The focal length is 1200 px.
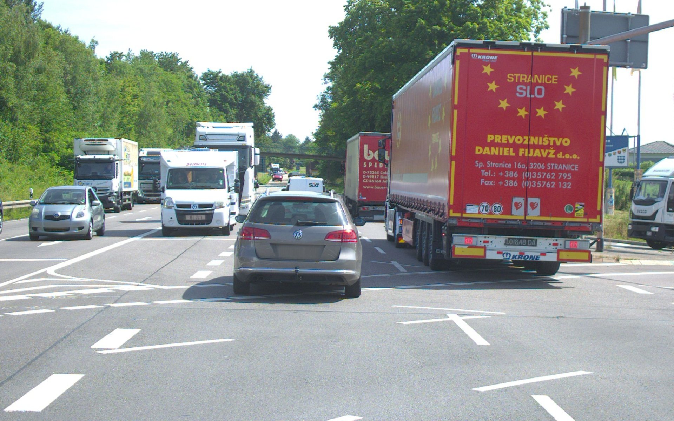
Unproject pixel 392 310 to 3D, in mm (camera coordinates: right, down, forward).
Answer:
(725, 1294, 15006)

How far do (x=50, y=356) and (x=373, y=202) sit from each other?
43.7 metres

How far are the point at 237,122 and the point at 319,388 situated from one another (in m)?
41.1

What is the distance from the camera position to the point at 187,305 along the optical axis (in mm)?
14980

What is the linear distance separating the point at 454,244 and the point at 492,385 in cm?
1225

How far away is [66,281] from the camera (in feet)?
60.3

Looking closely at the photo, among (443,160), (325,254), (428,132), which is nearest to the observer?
(325,254)

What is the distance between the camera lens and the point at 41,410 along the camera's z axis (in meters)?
8.02

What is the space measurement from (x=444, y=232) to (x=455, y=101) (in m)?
2.85

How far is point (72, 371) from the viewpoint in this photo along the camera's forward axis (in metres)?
9.62

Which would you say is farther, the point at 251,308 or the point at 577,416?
the point at 251,308

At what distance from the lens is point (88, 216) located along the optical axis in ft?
109

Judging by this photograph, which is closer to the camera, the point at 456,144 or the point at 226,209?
the point at 456,144

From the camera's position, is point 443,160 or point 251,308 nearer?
point 251,308

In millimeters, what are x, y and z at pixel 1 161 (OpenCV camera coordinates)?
(-20151, -2657, 72772)

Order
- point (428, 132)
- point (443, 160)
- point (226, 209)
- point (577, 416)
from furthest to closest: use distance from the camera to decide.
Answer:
1. point (226, 209)
2. point (428, 132)
3. point (443, 160)
4. point (577, 416)

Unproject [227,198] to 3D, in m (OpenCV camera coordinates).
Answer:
(-3.12, -0.23, 34.91)

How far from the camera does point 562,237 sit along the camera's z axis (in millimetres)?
20761

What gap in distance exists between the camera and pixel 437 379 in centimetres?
968

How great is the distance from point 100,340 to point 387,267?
38.5 ft

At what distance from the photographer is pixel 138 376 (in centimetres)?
939

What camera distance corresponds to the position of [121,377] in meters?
9.45

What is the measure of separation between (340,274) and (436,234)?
873 centimetres
